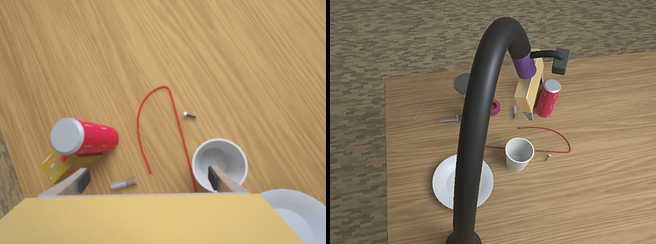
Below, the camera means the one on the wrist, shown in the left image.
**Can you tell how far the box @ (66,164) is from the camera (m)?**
0.310

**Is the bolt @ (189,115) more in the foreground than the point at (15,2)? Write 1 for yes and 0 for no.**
1

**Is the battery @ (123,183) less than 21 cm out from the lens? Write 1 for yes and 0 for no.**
0

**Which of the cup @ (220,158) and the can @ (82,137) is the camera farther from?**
cup

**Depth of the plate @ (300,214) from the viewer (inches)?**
12.5

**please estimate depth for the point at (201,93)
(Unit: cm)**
37.5

